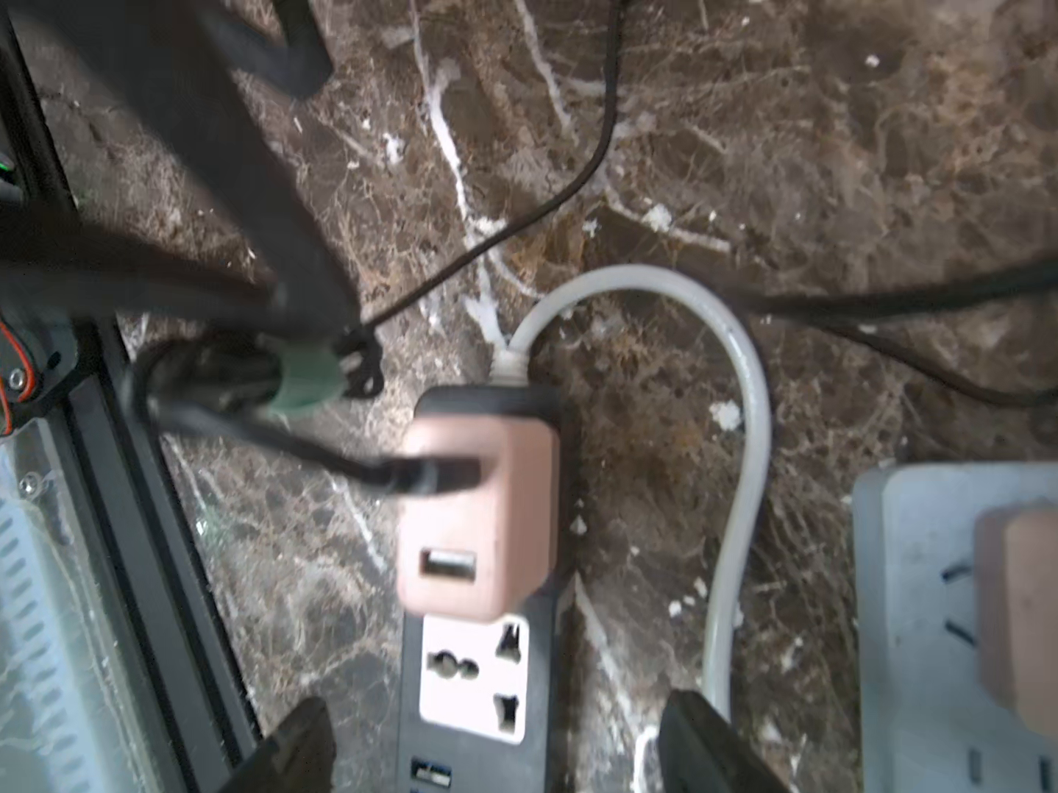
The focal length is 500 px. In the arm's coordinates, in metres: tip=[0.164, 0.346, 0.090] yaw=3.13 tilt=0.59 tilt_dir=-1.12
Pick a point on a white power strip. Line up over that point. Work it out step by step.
White power strip: pixel (474, 666)
Going straight down, the gripper lands at: (551, 637)
Error right in the image ≈ -0.025 m
Error up in the image ≈ -0.012 m
Image right, in the arm's axes = (cos(yaw), sin(yaw)) = (cos(3.13), sin(3.13)) = (-1.000, 0.012)
Image up, in the arm's axes = (-sin(yaw), cos(yaw)) = (-0.012, -1.000)
Move = error right * image right + error up * image up = -0.025 * (-1.000, 0.012) + (-0.012) * (-0.012, -1.000) = (0.025, 0.012) m
Target = tip + move = (0.164, 0.346) + (0.025, 0.012) = (0.189, 0.358) m
Distance to move = sqrt(0.025^2 + 0.012^2) = 0.028 m
Lined up before moving (within 0.02 m)? 0.028 >= 0.02, so no
